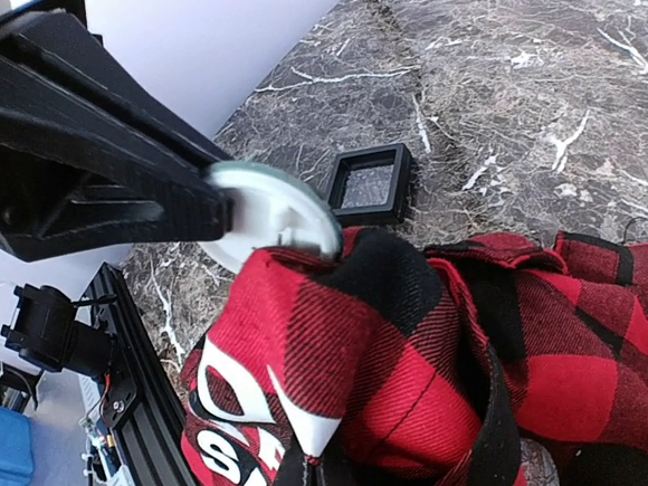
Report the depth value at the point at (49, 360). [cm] 32.1
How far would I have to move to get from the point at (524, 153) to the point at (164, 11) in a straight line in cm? 52.6
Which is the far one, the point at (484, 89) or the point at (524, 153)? point at (484, 89)
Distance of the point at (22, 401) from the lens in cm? 55.2
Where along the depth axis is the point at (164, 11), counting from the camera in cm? 47.1
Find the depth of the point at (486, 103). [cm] 30.6
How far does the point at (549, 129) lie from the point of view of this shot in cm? 25.9
